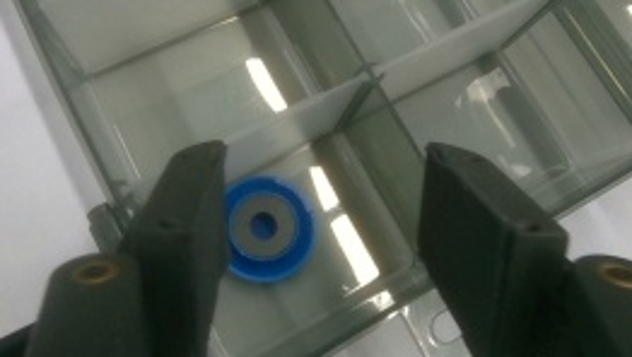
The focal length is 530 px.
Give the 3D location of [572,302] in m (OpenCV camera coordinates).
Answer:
(0.031, 0.015, 0.068)

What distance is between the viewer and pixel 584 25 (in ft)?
0.48

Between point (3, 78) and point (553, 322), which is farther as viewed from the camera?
point (3, 78)

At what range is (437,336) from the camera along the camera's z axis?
0.16 m

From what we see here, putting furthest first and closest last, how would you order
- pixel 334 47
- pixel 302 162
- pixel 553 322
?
pixel 302 162 > pixel 334 47 > pixel 553 322

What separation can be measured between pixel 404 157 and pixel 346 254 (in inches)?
1.53

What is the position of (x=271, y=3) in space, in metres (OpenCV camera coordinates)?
(-0.014, -0.055, 0.162)

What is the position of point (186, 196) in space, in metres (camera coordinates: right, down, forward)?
(-0.020, 0.003, 0.079)

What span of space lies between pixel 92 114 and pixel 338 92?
75mm

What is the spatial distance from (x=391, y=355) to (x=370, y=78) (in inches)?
3.12

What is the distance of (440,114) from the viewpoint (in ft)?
0.56

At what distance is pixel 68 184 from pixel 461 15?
0.14 meters

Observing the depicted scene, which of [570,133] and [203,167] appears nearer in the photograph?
[203,167]

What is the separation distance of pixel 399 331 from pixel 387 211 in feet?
0.11

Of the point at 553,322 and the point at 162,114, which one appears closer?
the point at 553,322

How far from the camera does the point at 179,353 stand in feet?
0.24

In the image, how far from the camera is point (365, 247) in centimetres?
15.6

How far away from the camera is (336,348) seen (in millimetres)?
113

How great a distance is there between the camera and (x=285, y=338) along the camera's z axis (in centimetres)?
14.7

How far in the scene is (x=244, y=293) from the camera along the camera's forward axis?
5.82 inches

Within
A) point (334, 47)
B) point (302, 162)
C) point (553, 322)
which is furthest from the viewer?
point (302, 162)

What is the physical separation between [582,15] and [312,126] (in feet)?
0.26

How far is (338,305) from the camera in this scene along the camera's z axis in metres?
0.15
